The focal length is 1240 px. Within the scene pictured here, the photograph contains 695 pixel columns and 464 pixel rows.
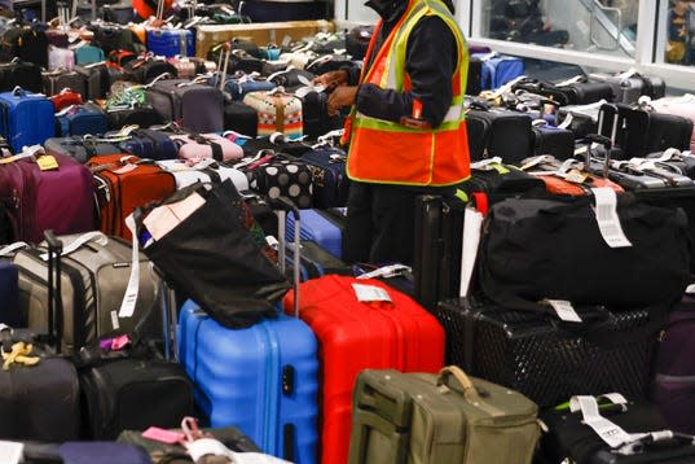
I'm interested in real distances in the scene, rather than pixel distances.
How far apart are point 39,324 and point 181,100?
11.2 ft

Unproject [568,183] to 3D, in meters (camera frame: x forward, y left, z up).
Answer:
(4.44, -0.80, 0.17)

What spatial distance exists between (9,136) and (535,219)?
4.17m

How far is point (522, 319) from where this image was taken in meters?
3.13

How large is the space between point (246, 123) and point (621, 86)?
2.66 metres

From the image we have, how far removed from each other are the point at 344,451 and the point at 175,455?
795 mm

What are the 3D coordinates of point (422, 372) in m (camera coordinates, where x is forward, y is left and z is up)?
(3.14, -0.19, -0.36)

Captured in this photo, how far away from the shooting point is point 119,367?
3080 mm

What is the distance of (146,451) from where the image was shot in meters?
2.42

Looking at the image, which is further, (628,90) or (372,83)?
(628,90)

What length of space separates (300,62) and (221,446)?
803 centimetres

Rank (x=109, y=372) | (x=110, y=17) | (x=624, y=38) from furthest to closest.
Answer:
1. (x=110, y=17)
2. (x=624, y=38)
3. (x=109, y=372)

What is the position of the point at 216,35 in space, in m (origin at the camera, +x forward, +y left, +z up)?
(11.99, 1.26, 1.89)

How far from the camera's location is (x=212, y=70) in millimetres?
9014

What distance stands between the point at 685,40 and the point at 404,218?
6.64 m

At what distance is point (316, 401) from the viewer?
10.5 ft

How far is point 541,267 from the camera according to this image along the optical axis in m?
3.12

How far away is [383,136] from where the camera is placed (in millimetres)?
4025

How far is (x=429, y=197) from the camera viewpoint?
3365 mm

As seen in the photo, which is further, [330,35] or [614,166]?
[330,35]

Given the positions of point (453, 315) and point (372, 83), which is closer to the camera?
point (453, 315)

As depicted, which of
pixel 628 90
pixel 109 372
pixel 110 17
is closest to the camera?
pixel 109 372

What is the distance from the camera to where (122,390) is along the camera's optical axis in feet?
9.80
